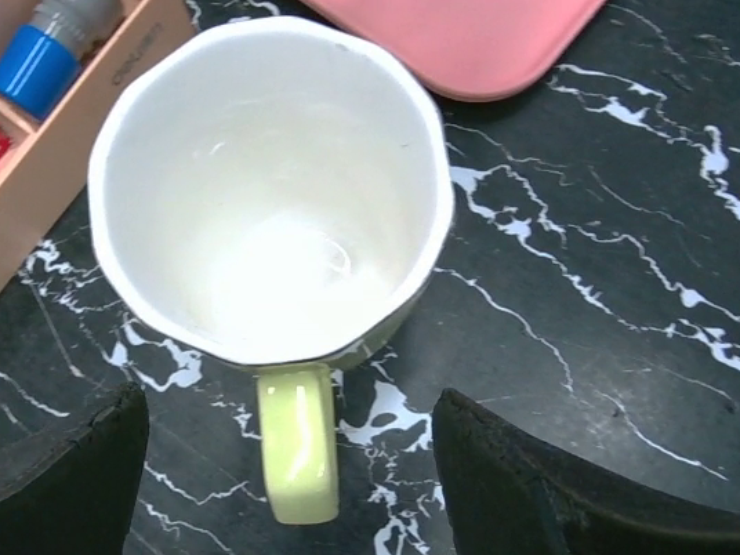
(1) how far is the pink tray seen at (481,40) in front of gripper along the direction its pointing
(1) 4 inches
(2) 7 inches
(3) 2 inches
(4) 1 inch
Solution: (2) 7 inches
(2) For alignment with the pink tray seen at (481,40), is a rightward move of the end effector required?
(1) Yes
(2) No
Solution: (1) Yes
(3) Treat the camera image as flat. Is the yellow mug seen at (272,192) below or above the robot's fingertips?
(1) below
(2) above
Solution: (2) above
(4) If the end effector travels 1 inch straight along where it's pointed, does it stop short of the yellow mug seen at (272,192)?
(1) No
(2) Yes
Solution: (2) Yes
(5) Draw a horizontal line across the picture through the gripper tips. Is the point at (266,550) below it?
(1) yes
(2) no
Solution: (1) yes
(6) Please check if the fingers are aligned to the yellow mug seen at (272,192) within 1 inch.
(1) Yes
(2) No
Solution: (1) Yes
